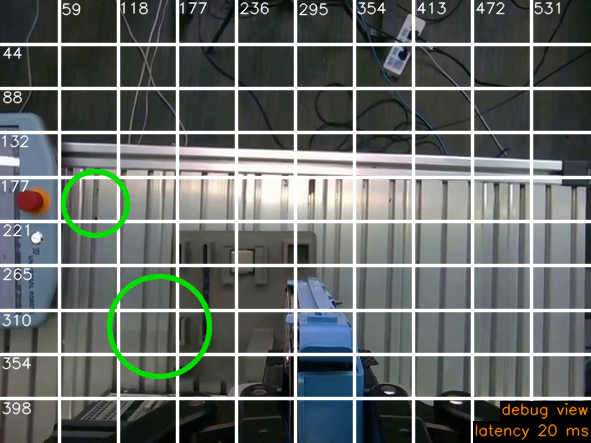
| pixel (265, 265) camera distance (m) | 0.525 |
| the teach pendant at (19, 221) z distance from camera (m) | 0.500 |
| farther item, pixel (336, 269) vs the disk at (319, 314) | pixel (336, 269) |
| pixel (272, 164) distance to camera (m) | 0.547 |
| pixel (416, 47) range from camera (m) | 1.403 |
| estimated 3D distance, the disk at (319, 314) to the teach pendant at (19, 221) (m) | 0.527 |
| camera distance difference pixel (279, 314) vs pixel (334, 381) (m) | 0.414 |
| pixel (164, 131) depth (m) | 1.384 |
